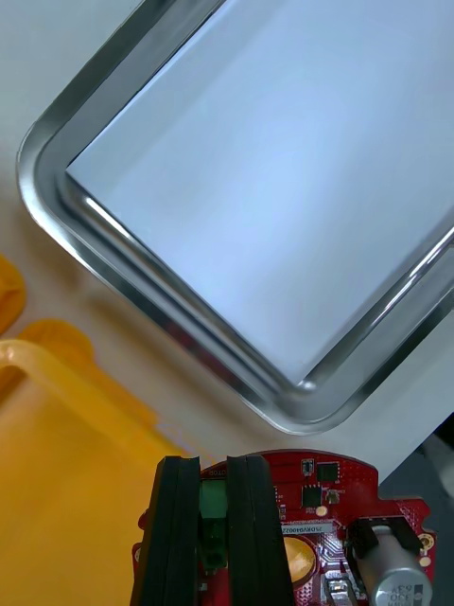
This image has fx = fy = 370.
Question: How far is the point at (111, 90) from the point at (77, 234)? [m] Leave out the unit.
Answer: 0.081

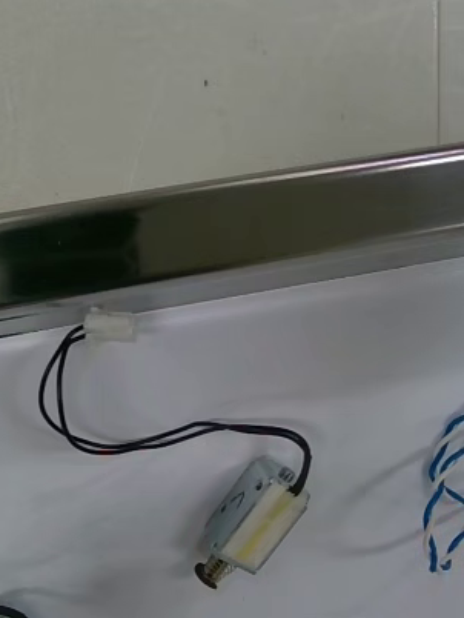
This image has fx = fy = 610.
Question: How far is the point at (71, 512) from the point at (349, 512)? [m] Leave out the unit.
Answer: 0.062

